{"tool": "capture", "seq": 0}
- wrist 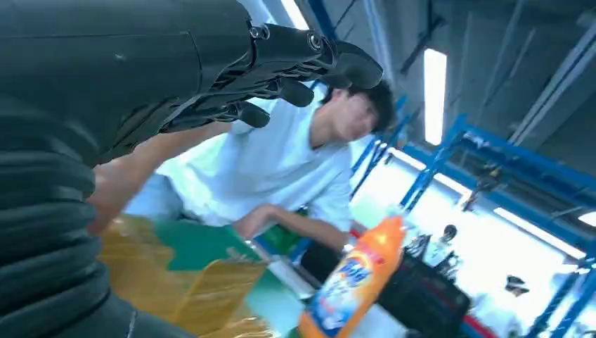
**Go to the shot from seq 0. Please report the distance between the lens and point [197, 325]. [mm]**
The estimated depth of point [197, 325] from the camera is 329 millimeters.

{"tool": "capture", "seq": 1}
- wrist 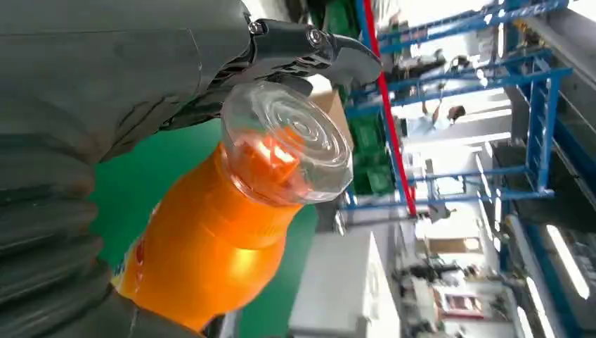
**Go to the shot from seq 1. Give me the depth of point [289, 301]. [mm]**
The depth of point [289, 301] is 715 millimeters.

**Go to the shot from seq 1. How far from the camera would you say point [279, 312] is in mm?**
Looking through the camera, point [279, 312] is about 667 millimeters away.

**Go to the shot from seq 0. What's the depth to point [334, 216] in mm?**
The picture puts point [334, 216] at a depth of 1016 millimeters.

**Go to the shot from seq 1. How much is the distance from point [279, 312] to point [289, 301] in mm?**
In the real scene, point [279, 312] and point [289, 301] are separated by 52 millimeters, point to point.

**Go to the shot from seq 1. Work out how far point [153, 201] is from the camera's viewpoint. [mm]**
From the lens, point [153, 201] is about 410 millimeters away.

